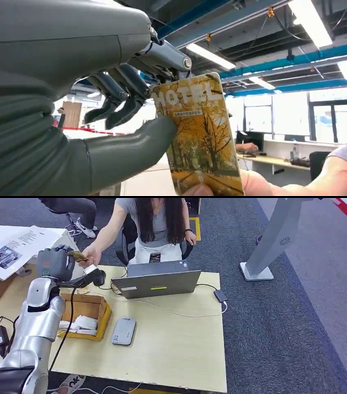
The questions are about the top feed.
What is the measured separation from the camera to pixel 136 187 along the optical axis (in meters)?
0.304

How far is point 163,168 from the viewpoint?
35.0cm

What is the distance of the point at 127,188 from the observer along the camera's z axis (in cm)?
29.4
